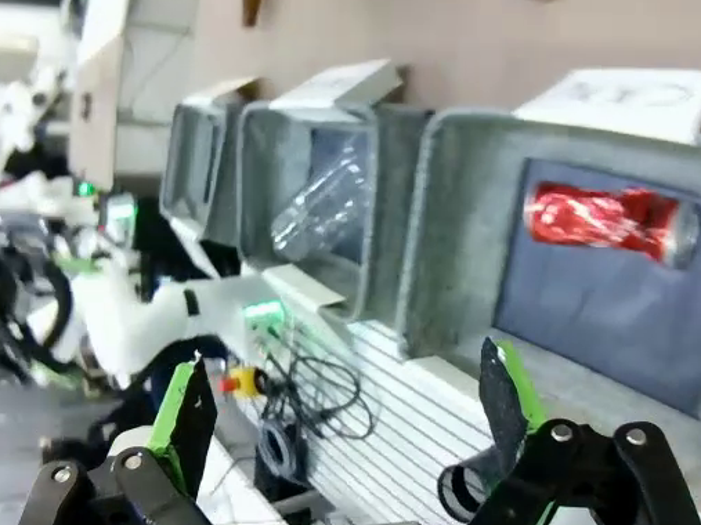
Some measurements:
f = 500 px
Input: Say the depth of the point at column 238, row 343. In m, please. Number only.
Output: 1.020
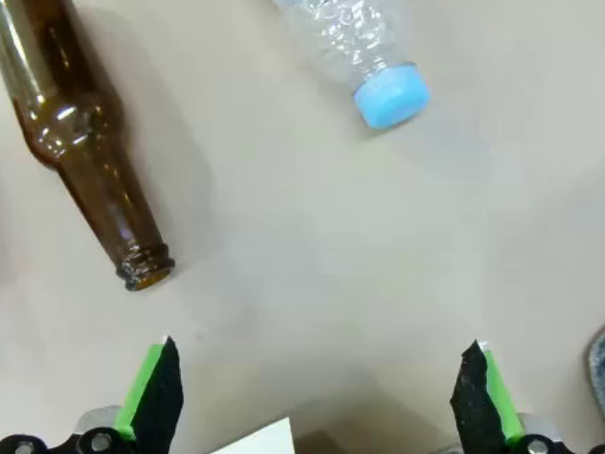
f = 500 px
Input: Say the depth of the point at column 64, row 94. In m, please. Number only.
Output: 0.219
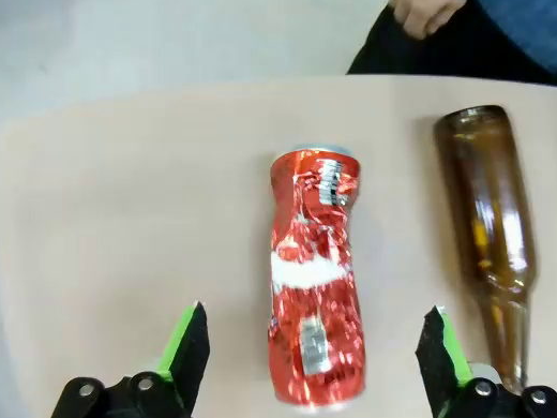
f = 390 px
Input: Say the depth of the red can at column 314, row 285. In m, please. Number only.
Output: 0.191
